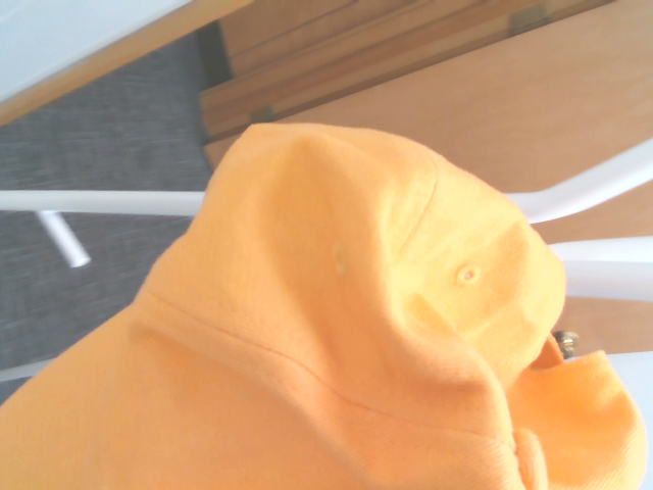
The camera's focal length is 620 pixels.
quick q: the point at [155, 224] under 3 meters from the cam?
Yes
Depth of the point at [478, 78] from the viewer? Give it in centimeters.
Close to 160.6 centimeters.
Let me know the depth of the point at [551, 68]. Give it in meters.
About 1.521 meters from the camera.
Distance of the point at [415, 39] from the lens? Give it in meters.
The depth is 1.663 meters.
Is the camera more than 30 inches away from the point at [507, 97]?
Yes
